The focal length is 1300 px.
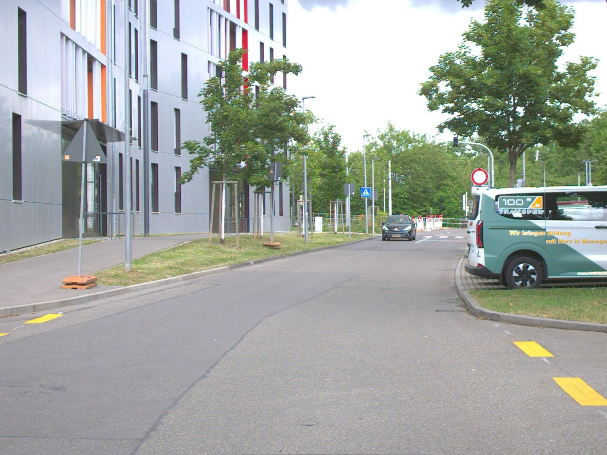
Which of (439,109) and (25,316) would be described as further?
(439,109)

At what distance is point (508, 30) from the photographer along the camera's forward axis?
149 feet

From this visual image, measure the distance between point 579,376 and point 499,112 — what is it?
1277 inches

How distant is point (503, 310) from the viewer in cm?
1907

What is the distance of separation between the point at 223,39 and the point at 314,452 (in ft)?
204

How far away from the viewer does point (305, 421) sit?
30.8 feet

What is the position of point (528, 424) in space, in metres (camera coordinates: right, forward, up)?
(1.60, 9.22, -1.39)

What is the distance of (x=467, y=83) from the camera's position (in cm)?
4427

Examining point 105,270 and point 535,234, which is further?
point 105,270

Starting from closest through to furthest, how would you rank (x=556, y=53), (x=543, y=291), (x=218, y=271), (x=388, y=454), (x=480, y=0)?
1. (x=388, y=454)
2. (x=480, y=0)
3. (x=543, y=291)
4. (x=218, y=271)
5. (x=556, y=53)

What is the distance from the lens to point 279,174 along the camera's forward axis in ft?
168

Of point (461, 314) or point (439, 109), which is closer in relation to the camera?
point (461, 314)

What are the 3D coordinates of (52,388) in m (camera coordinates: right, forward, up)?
(-2.15, 11.18, -1.37)

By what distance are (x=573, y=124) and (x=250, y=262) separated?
14.4 m

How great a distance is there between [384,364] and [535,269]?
11.8 metres

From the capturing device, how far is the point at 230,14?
7059 cm

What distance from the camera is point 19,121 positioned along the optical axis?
106 feet

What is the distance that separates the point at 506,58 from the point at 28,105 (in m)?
18.1

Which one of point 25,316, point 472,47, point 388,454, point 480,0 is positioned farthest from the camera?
point 472,47

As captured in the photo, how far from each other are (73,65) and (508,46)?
1500 centimetres

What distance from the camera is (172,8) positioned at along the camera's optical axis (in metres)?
60.6

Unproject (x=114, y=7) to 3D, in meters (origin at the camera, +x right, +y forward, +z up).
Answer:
(-6.97, 47.96, 8.08)

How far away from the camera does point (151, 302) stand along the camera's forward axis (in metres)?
21.7
